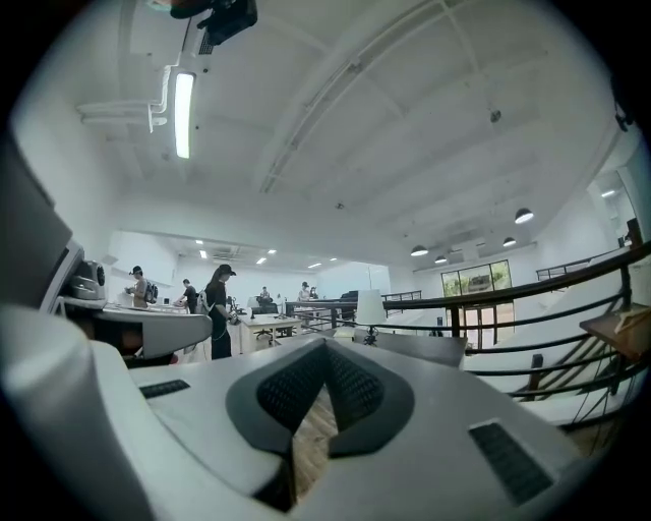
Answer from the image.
Could you estimate how far pixel column 341, row 235 is from the camera?
=> 4.41 meters.
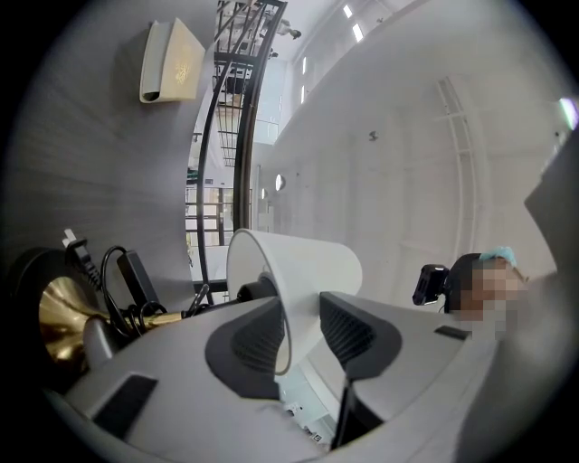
Could you estimate how far pixel column 380, row 237 is from the camera?
=> 2.59 meters.
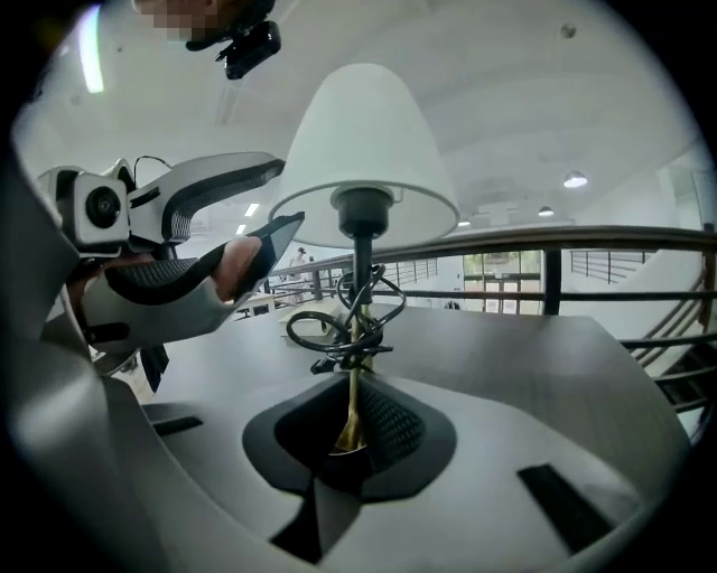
Could you estimate how far pixel column 457, row 148 is from the camera?
=> 2.82 meters.
